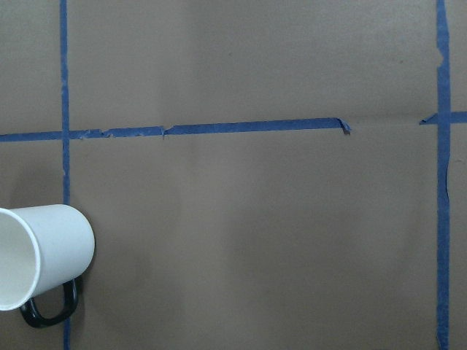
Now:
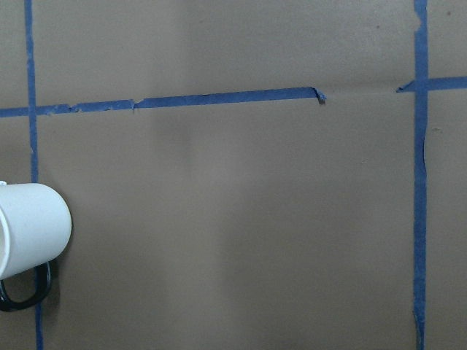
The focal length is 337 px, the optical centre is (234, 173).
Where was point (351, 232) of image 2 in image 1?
[375, 258]
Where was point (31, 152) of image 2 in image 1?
[64, 174]
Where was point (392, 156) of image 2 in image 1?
[415, 185]
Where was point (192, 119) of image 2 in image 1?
[220, 146]
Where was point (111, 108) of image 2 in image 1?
[141, 134]
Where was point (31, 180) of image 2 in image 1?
[62, 201]
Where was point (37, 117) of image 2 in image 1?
[70, 140]
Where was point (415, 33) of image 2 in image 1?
[438, 68]
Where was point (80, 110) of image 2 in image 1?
[112, 135]
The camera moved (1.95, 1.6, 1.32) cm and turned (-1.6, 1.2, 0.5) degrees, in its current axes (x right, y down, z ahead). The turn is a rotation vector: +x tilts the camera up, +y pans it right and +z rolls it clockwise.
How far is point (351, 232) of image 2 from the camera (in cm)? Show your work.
Match in image 1: (375, 258)
Lens distortion: small
Without the rotation = (375, 258) rotated by (1.6, -1.2, -0.5) degrees = (367, 246)
Parallax in x = 367 - 351 = 16 px
Pixels from centre = 367 - 234 = 133 px
Depth = (focal length × move right - pixels from centre × move ahead) / parallax = (337 × 1.95 - 133 × 1.32) / 16 = (657.15 - 175.56) / 16 = 481.59 / 16 = 30.1 cm
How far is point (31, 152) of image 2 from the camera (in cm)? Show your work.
Match in image 1: (64, 174)
Lens distortion: small
Without the rotation = (64, 174) rotated by (1.6, -1.2, -0.5) degrees = (55, 166)
Parallax in x = 55 - 31 = 24 px
Pixels from centre = 55 - 234 = -179 px
Depth = (focal length × move right - pixels from centre × move ahead) / parallax = (337 × 1.95 - (-179) × 1.32) / 24 = (657.15 - (-236.28)) / 24 = 893.43 / 24 = 37.2 cm
